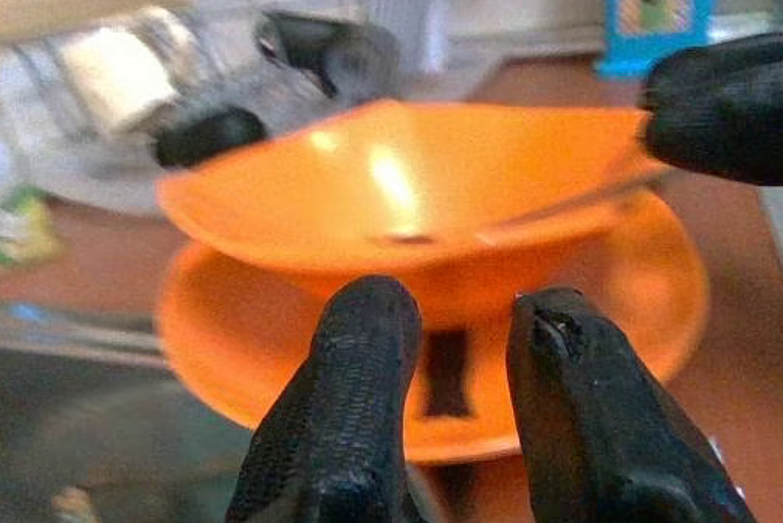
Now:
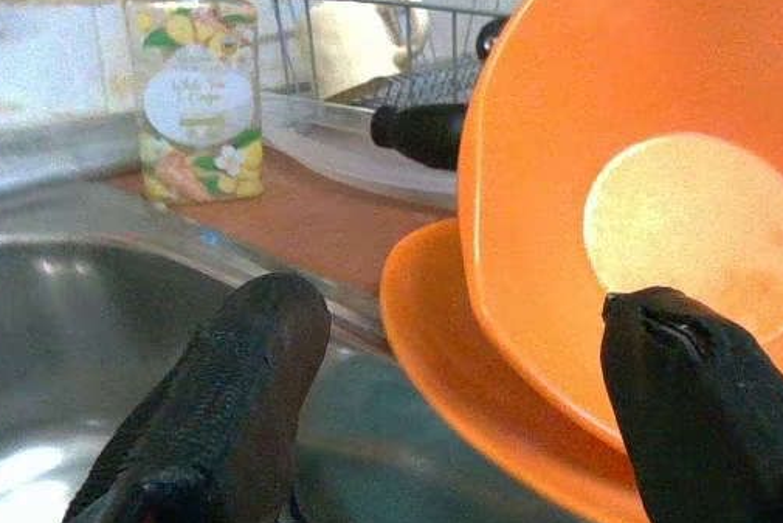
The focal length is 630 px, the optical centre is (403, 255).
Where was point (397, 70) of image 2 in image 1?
[172, 89]
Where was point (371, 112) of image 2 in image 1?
[155, 141]
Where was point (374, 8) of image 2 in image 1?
[128, 32]
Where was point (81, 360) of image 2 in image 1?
out of view
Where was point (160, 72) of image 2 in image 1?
out of view
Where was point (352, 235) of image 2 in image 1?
[156, 263]
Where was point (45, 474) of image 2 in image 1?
out of view
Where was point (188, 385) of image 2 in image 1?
on the gripper
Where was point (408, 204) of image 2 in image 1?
hidden
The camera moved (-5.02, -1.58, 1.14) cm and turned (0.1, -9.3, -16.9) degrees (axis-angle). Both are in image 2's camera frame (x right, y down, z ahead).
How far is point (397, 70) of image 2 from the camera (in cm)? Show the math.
In image 1: (172, 89)
Lens distortion: small
With the camera's turn undone = (172, 89) rotated by (-0.1, 9.3, 16.9) degrees = (336, 53)
Shift in x = 336 - 397 = -61 px
Pixels from centre = 336 - 403 = -67 px
Depth = (focal length * move right - pixels from centre * move ahead) / shift = (630 * (-5.02) - (-67) * 1.14) / (-61) = (-3162.6 - (-76.38)) / (-61) = -3086.22 / (-61) = 50.6 cm
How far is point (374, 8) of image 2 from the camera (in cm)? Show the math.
In image 1: (128, 32)
Lens distortion: small
With the camera's turn undone = (128, 32) rotated by (-0.1, 9.3, 16.9) degrees = (313, -9)
Shift in x = 313 - 374 = -61 px
Pixels from centre = 313 - 403 = -90 px
Depth = (focal length * move right - pixels from centre * move ahead) / shift = (630 * (-5.02) - (-90) * 1.14) / (-61) = (-3162.6 - (-102.6)) / (-61) = -3060 / (-61) = 50.2 cm
